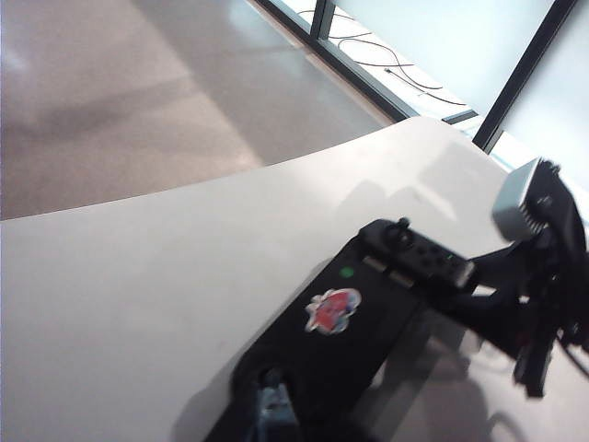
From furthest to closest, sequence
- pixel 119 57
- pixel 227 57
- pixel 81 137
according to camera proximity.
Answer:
pixel 227 57, pixel 119 57, pixel 81 137

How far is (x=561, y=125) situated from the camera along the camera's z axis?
1.31 m

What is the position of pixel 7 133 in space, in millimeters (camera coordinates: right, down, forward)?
(-974, -291, 1384)

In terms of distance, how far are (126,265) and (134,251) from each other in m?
0.01

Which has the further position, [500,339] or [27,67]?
[27,67]

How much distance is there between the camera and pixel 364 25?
6.297 ft

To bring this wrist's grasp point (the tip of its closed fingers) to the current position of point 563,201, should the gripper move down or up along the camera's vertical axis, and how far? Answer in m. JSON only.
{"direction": "up", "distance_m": 0.051}

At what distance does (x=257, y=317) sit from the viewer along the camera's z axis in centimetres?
33.8

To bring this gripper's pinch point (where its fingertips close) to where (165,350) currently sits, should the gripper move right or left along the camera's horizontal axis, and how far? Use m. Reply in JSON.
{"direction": "left", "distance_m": 0.091}

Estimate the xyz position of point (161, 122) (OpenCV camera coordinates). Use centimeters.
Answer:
(-53.1, -37.6, 157.8)

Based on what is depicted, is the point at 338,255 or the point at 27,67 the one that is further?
the point at 27,67

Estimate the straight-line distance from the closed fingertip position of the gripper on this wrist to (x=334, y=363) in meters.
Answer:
0.21

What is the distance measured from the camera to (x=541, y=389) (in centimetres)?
25.5

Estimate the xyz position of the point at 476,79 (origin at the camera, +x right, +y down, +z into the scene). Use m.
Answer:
(0.639, -0.523, 1.544)

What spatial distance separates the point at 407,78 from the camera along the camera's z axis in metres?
2.16

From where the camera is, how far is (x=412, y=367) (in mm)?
335

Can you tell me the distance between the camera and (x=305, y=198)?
0.44 meters

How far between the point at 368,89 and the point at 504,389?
1.82 metres

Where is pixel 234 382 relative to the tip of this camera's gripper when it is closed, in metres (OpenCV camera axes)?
(-0.036, 0.069, 0.185)

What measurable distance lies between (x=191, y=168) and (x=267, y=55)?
93.6 cm

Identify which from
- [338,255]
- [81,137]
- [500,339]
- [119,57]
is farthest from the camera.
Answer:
[119,57]

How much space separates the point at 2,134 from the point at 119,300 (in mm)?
1392

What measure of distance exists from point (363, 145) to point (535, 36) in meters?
1.10

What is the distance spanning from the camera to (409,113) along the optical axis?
6.140ft

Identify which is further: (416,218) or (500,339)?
(416,218)

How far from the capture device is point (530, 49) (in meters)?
1.31

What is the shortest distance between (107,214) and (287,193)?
0.569 feet
